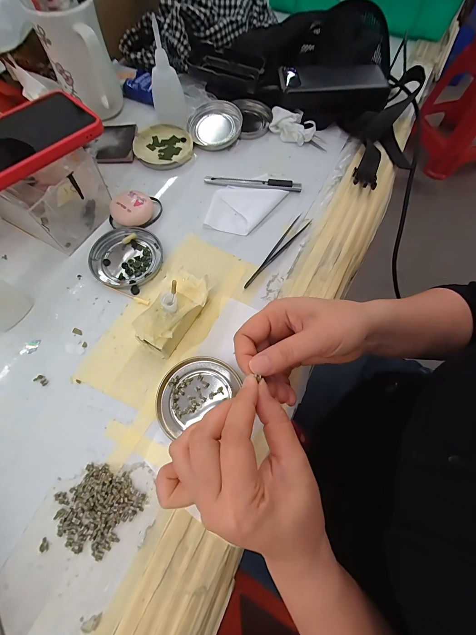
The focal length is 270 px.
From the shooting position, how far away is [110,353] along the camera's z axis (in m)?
0.273

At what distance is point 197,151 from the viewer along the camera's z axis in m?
0.383

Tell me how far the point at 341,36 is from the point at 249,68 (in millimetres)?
164

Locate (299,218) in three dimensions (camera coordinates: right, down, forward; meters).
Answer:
(0.078, -0.125, 0.342)

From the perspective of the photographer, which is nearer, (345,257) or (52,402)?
(52,402)

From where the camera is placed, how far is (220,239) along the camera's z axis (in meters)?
0.331

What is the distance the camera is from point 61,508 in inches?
8.69

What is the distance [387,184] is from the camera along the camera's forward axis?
35.8 centimetres

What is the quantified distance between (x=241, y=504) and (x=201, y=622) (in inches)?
5.23

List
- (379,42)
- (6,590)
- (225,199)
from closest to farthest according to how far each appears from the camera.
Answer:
(6,590) < (225,199) < (379,42)

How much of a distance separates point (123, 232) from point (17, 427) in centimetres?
22.5

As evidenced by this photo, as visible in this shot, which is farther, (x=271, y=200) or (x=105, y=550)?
(x=271, y=200)

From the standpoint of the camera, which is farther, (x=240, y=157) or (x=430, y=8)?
(x=430, y=8)

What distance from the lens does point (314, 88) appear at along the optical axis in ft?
1.240

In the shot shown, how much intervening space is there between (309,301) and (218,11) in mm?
554

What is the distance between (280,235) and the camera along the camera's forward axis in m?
0.332

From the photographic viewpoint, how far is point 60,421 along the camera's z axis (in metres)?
0.249

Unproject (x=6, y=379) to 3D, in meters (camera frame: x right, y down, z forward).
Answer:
(-0.223, 0.060, 0.262)

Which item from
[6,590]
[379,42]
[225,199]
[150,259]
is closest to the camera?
[6,590]

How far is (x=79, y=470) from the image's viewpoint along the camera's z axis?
0.234 meters

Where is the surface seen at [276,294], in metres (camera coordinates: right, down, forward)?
(0.043, -0.026, 0.304)

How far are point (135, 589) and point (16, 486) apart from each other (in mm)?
127

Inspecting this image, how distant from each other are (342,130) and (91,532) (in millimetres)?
560
